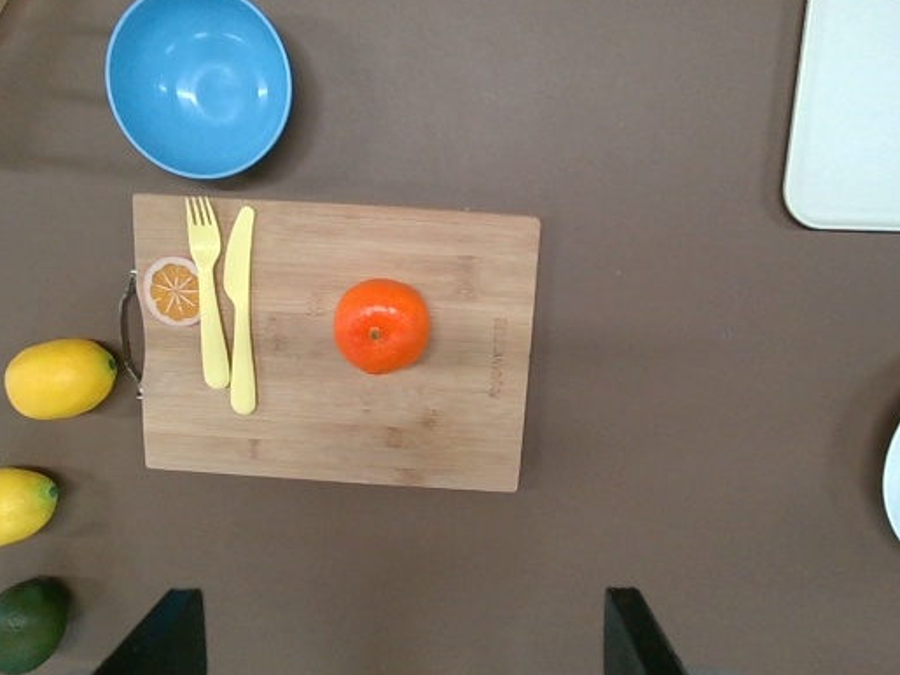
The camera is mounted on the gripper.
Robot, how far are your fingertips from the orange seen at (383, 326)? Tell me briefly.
Looks like 0.350 m.

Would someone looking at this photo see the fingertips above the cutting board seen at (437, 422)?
No.

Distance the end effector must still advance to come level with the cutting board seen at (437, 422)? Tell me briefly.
Still 0.414 m.

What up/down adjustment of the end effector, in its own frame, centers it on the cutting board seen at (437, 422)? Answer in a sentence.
Move the gripper 0.039 m down.

